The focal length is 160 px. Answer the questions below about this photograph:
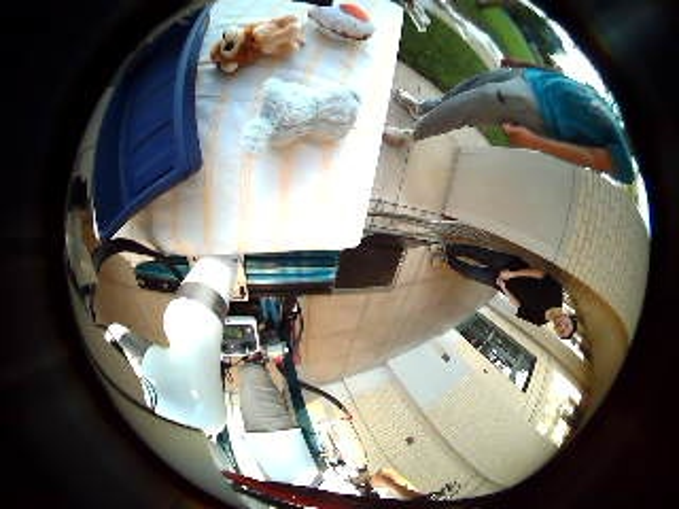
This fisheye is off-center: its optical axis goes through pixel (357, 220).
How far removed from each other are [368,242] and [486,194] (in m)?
1.27

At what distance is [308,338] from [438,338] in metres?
3.23

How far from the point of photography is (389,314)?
1.79 metres

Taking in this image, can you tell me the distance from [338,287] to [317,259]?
1.257 ft

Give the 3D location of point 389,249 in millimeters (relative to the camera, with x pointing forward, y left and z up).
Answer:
(767, -172, -81)

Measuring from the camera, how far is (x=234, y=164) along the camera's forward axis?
19.5cm

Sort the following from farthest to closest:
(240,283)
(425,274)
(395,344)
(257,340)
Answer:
(395,344), (425,274), (257,340), (240,283)

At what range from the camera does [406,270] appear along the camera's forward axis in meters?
1.60

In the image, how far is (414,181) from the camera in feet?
4.16

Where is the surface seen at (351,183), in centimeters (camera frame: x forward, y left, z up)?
(28.6, 0.5, 9.1)

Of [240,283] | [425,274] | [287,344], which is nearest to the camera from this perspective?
[240,283]

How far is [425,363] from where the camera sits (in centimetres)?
242.4

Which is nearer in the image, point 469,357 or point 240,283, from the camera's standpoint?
point 240,283

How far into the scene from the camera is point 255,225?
241mm

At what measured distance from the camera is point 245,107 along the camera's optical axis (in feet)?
0.55

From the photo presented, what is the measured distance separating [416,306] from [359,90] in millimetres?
2350

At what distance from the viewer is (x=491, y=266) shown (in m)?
1.22

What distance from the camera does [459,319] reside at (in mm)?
3300

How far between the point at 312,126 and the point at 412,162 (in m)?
1.23

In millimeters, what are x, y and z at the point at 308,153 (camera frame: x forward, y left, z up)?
(238, 74, 129)

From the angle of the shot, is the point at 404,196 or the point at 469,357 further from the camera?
the point at 469,357

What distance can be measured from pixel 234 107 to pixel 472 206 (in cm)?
170.3

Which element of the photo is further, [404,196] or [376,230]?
[404,196]
